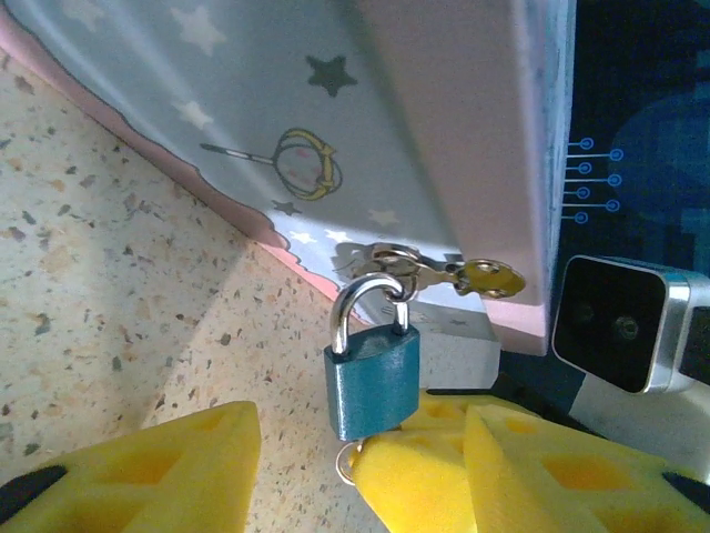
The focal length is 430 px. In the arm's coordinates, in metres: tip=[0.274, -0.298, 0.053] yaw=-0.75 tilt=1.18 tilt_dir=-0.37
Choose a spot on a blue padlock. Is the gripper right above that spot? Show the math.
Blue padlock: at (374, 383)
Where the gripper would land: (211, 390)
Error right in the picture ≈ 0.012 m
Error up in the picture ≈ 0.005 m
Picture right, in the arm's axes = (cos(yaw), sin(yaw)) = (cos(-0.75), sin(-0.75)) = (0.732, -0.682)
Picture up, in the arm's axes = (-sin(yaw), cos(yaw)) = (0.682, 0.732)
Move = error right * picture right + error up * picture up = 0.012 * (0.732, -0.682) + 0.005 * (0.682, 0.732) = (0.012, -0.005) m
Goal = tip + move = (0.274, -0.298) + (0.012, -0.005) = (0.286, -0.303) m
Distance to move = sqrt(0.012^2 + (-0.005)^2) = 0.013 m
Lined up (within 0.02 m)? 0.013 < 0.02, so yes
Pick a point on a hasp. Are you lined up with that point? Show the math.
Hasp: at (388, 259)
Where the gripper would land: (211, 390)
Error right in the picture ≈ 0.016 m
Error up in the picture ≈ 0.034 m
Picture right, in the arm's axes = (cos(yaw), sin(yaw)) = (cos(-0.75), sin(-0.75)) = (0.732, -0.682)
Picture up, in the arm's axes = (-sin(yaw), cos(yaw)) = (0.682, 0.732)
Move = error right * picture right + error up * picture up = 0.016 * (0.732, -0.682) + 0.034 * (0.682, 0.732) = (0.035, 0.014) m
Goal = tip + move = (0.274, -0.298) + (0.035, 0.014) = (0.309, -0.284) m
Distance to move = sqrt(0.035^2 + 0.014^2) = 0.038 m
Lined up (within 0.02 m)? 0.038 >= 0.02, so no
